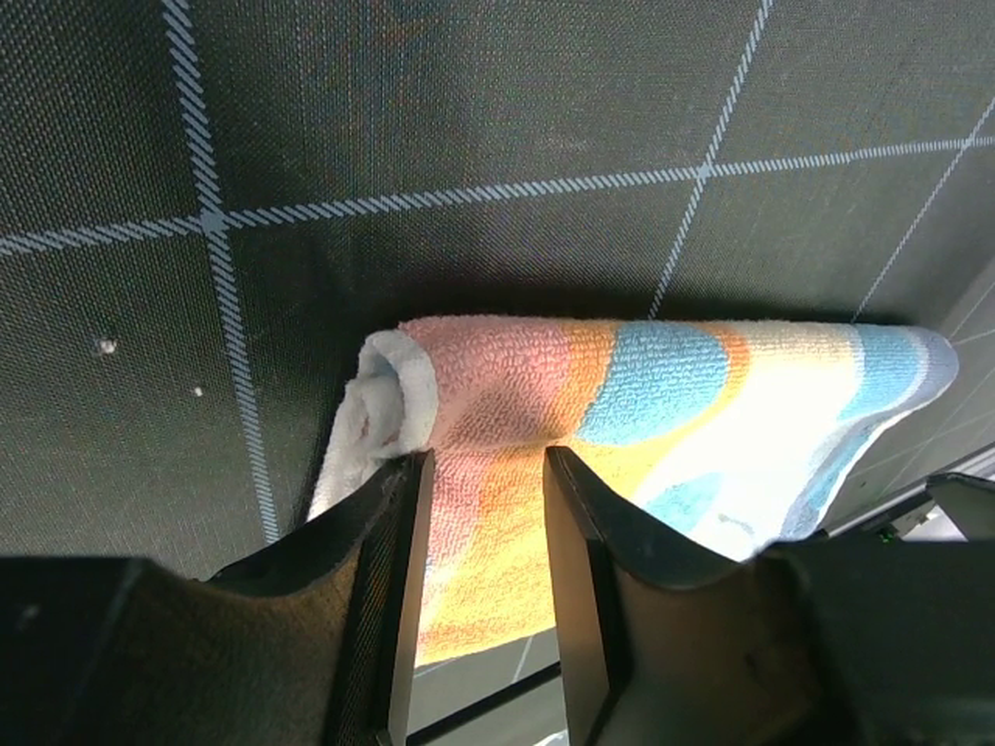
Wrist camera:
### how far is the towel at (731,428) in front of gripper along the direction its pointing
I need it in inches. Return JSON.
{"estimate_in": 1.1}

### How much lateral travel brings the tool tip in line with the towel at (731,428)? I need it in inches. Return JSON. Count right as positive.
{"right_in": 3.0}

